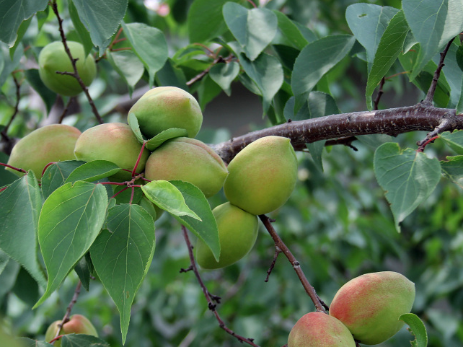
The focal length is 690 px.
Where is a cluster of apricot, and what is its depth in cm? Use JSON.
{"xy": [348, 327], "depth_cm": 39.1}
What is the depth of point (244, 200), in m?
0.41
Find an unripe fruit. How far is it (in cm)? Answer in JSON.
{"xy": [373, 305], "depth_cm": 38.6}
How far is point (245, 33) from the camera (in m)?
0.49
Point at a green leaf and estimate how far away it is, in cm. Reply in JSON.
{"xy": [123, 256], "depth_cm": 34.1}
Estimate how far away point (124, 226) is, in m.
0.34
